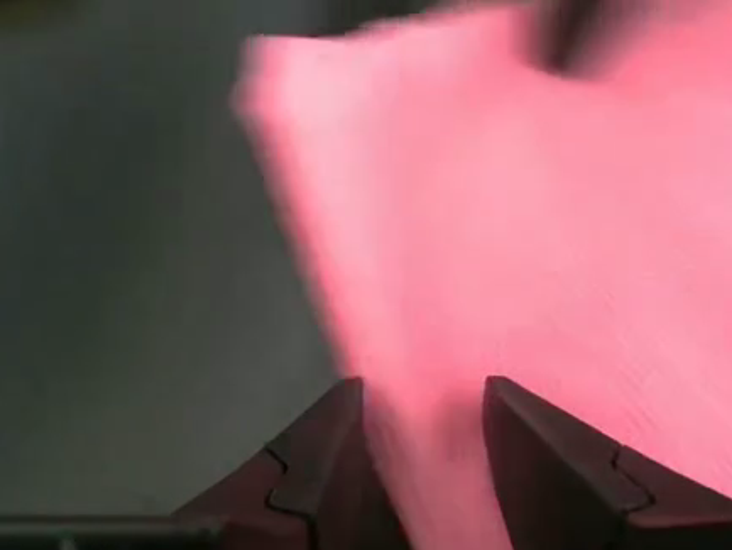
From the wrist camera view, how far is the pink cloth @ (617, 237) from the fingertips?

6cm

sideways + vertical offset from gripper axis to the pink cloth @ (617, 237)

4cm right; 3cm up

